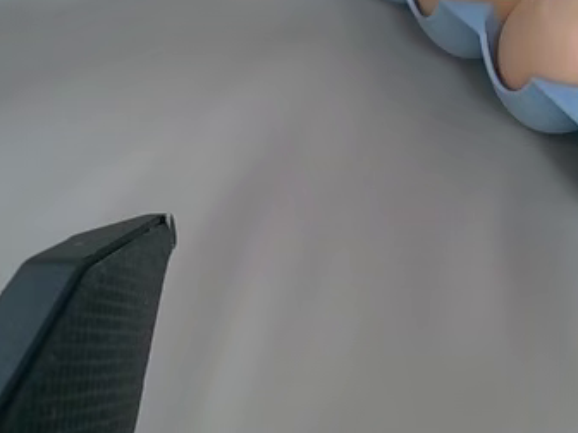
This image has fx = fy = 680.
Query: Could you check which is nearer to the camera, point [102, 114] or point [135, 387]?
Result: Point [135, 387].
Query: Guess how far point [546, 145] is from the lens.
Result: 0.220 metres.
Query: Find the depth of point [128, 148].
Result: 0.223 metres.
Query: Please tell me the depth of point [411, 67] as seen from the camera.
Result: 0.251 metres.
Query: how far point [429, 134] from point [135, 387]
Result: 0.157 metres.
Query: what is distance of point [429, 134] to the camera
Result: 0.224 metres.
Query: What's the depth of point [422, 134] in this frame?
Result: 0.224 metres.
